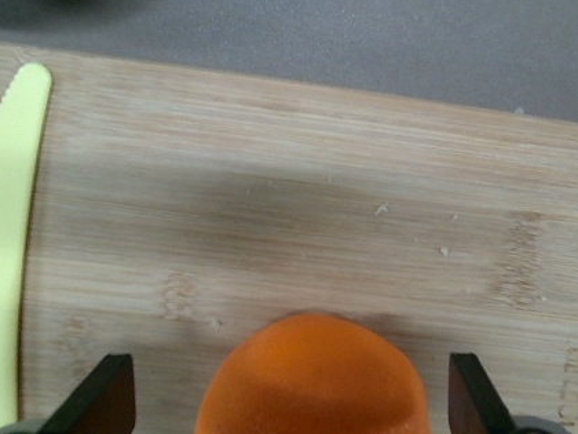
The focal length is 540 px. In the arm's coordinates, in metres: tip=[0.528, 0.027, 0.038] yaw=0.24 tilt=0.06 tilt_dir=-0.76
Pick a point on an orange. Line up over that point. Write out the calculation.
Orange: at (311, 405)
Where the gripper would land: (293, 364)
Gap right in the image ≈ 0.006 m
Gap up in the image ≈ -0.005 m
Image right, in the arm's axes = (cos(yaw), sin(yaw)) = (cos(0.24), sin(0.24)) = (0.971, 0.238)
Image up, in the arm's axes = (-sin(yaw), cos(yaw)) = (-0.238, 0.971)
Move = gap right × image right + gap up × image up = 0.006 × (0.971, 0.238) + (-0.005) × (-0.238, 0.971) = (0.007, -0.003) m
New position = tip + move = (0.528, 0.027) + (0.007, -0.003) = (0.535, 0.024) m
Distance to move = √(0.007² + (-0.003)²) = 0.008 m
Lined up to begin with (within 0.02 m)? 0.008 < 0.02, so yes
